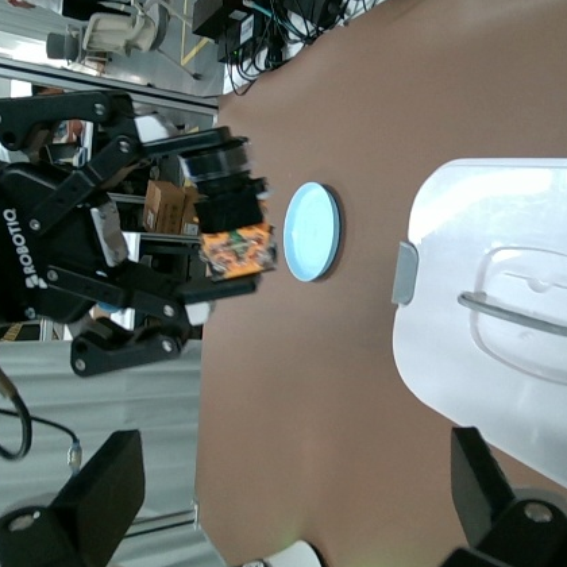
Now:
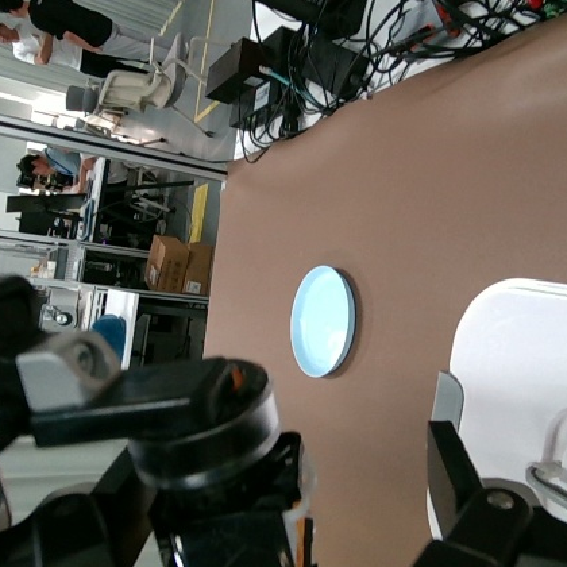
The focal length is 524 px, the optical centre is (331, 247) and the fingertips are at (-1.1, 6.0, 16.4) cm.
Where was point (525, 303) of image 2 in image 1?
[463, 176]
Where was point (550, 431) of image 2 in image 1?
[479, 270]
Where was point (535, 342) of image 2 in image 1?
[469, 205]
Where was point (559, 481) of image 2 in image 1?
[484, 304]
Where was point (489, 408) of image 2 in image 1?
[437, 261]
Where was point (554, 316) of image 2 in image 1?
[483, 183]
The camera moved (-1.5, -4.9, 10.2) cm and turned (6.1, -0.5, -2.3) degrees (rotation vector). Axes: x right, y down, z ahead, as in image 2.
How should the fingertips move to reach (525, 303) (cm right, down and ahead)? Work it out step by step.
Same point in image 1: (463, 176)
Lens distortion: small
With the camera's turn undone = (463, 176) rotated by (-6.1, 0.5, 2.3) degrees = (468, 237)
Parallax in y = 237 - 303 = -66 px
Pixels from centre = 237 - 247 = -10 px
Depth = (focal length × move down - pixels from centre × move ahead) / parallax = (524 × (-4.9) - (-10) × 10.2) / (-66) = (-2567.6 - (-102)) / (-66) = -2465.6 / (-66) = 37.4 cm
Right of the camera ≈ 14.0 cm
Down from the camera ≈ 4.0 cm
Offset = (right, down, depth) - fingertips = (14.0, 4.0, 37.4) - (-1.1, 6.0, 16.4) = (15.1, -2.0, 21.0) cm
Would the fingertips close on that exact spot? no
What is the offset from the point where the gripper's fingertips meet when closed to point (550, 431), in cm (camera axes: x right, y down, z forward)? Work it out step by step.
Same point in image 1: (479, 270)
Lens distortion: small
With the camera's turn undone = (479, 270) rotated by (-6.1, 0.5, 2.3) degrees = (483, 333)
Parallax in y = 333 - 431 = -98 px
Pixels from centre = 333 - 247 = 86 px
Depth = (focal length × move down - pixels from centre × move ahead) / parallax = (524 × (-4.9) - 86 × 10.2) / (-98) = (-2567.6 - 877.2) / (-98) = -3444.8 / (-98) = 35.2 cm
Right of the camera ≈ 14.8 cm
Down from the camera ≈ 12.5 cm
Offset = (right, down, depth) - fingertips = (14.8, 12.5, 35.2) - (-1.1, 6.0, 16.4) = (15.9, 6.5, 18.8) cm
Would the fingertips close on that exact spot? no
